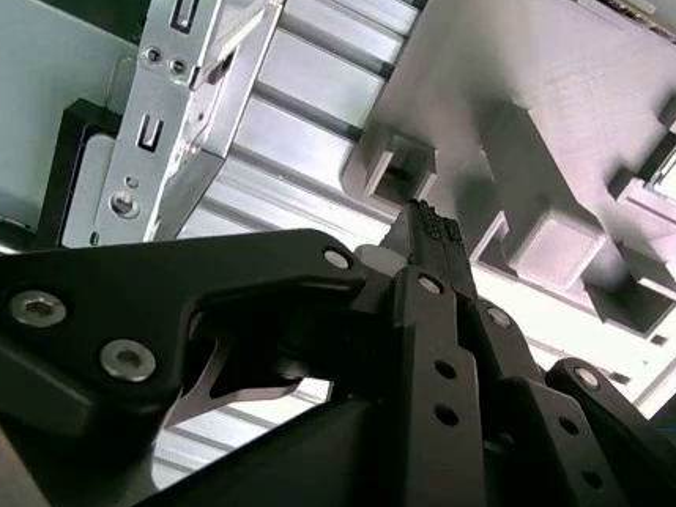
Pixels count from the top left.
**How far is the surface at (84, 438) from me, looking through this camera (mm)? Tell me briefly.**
It's 72 millimeters away.

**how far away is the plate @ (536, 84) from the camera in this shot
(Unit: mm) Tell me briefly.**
Its depth is about 333 millimeters.

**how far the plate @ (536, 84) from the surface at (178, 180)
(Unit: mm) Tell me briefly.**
Somewhere around 195 millimeters.

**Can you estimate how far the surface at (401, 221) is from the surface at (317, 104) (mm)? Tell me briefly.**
I'd say 208 millimeters.

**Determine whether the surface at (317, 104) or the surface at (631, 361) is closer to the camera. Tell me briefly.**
It looks like the surface at (317, 104) is nearer.

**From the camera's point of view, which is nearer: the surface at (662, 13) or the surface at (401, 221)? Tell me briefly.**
It's the surface at (401, 221).

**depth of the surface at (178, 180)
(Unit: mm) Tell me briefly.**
Close to 320 millimeters.

